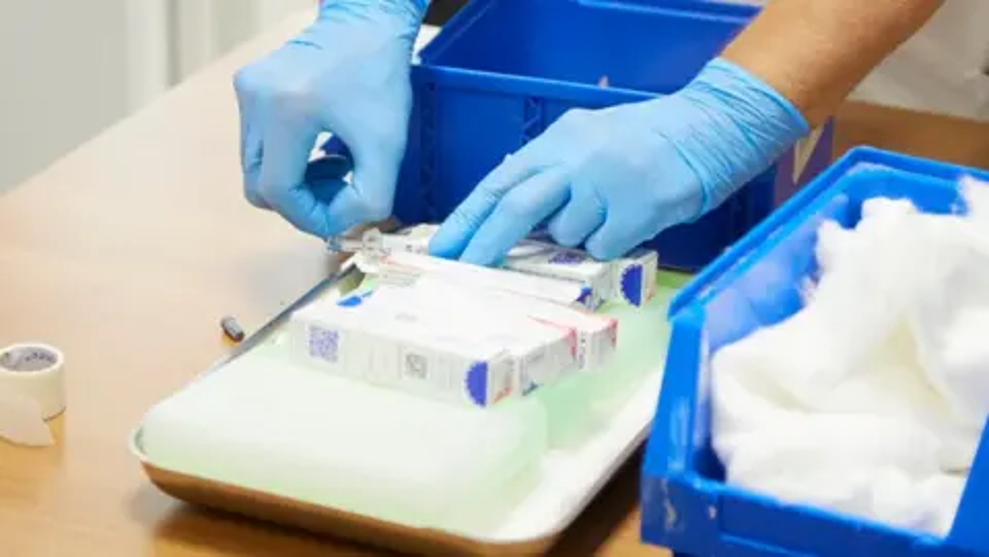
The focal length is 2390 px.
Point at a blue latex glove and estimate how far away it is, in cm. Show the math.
Pixel: (625, 168)
Edge pixels: (431, 242), (794, 110)
Size in the image = √((794 − 431)² + (242 − 110)²) = 386 px
True size ≈ 19.4 cm
Distance = focal length × true size ÷ size in the image = 2390 × 19.4 ÷ 386 = 120.1 cm
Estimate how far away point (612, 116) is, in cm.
120.7
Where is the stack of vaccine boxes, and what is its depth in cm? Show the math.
Pixel: (474, 324)
Edge pixels: (289, 345), (648, 296)
Size in the image = √((648 − 289)² + (345 − 296)²) = 362 px
True size ≈ 16.3 cm
Distance = focal length × true size ÷ size in the image = 2390 × 16.3 ÷ 362 = 107.6 cm
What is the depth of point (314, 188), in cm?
128.5
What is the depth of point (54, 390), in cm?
113.1
